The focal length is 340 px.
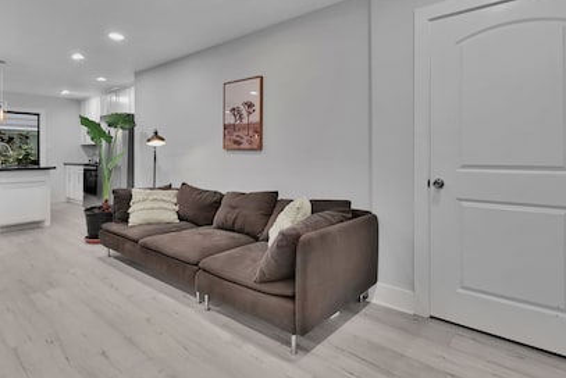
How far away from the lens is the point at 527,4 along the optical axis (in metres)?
1.82

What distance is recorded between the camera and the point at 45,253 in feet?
14.1

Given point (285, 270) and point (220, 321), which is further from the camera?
point (220, 321)

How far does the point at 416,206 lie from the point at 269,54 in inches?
86.0

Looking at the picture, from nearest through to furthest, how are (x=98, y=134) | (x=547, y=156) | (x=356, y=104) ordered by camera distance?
(x=547, y=156), (x=356, y=104), (x=98, y=134)

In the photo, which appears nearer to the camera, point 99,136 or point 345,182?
point 345,182

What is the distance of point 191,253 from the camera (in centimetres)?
286

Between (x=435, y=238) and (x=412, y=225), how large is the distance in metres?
0.19

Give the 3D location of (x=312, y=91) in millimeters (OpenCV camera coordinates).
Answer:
(287, -931, 3126)

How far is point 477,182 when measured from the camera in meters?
2.12

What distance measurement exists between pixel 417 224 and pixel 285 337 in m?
1.17

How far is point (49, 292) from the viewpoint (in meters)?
3.11

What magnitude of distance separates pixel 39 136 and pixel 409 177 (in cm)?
828

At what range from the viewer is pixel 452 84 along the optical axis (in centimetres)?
216

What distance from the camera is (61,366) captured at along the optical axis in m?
2.08

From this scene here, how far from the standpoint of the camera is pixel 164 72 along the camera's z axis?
5.01m

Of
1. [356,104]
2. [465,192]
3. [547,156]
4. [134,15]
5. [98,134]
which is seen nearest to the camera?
[547,156]

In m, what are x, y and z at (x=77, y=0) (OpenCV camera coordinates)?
(-1.79, -1.66, 3.01)

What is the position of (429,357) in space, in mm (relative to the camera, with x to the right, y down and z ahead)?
(844, 950, 2000)

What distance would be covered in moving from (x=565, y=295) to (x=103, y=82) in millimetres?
7116

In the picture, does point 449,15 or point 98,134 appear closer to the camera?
point 449,15

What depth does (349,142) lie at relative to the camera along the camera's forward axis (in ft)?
9.48

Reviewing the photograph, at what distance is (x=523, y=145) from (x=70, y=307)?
3328 millimetres
